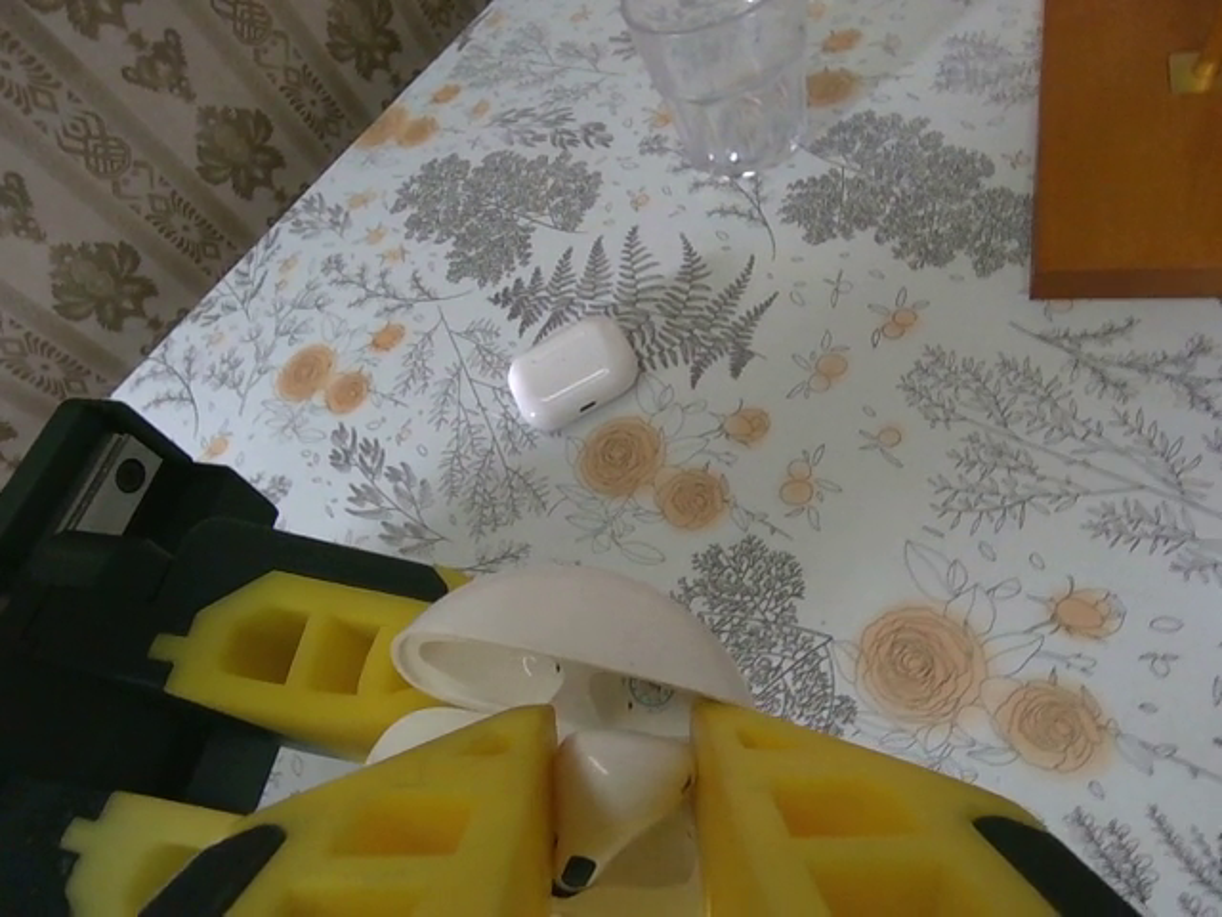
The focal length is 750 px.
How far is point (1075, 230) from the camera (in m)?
0.291
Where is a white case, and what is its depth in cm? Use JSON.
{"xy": [583, 367], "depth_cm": 33.8}
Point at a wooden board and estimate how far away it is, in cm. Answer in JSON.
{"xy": [1131, 151], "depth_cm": 30.0}
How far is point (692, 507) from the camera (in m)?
0.308
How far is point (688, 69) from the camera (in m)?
0.334
